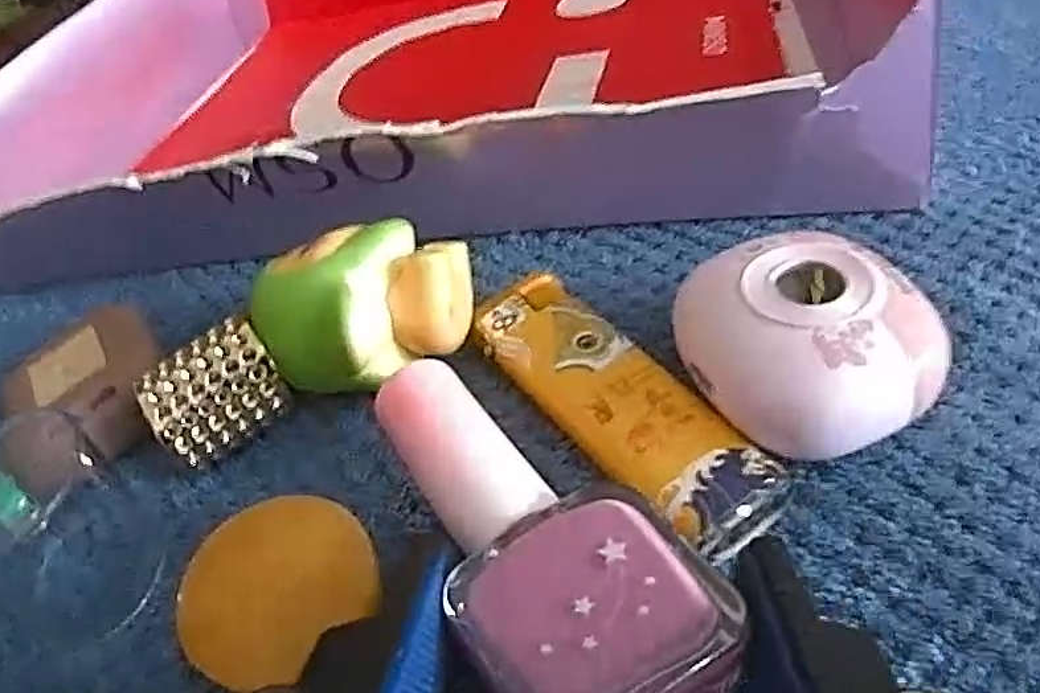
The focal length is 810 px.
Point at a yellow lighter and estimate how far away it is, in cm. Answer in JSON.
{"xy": [630, 413], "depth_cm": 15.0}
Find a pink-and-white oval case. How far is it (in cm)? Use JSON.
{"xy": [810, 345], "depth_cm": 13.6}
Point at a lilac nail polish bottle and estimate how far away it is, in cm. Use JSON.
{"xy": [577, 610], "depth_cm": 10.3}
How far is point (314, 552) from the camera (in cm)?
12.7
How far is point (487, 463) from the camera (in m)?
0.127
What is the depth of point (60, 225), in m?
0.212
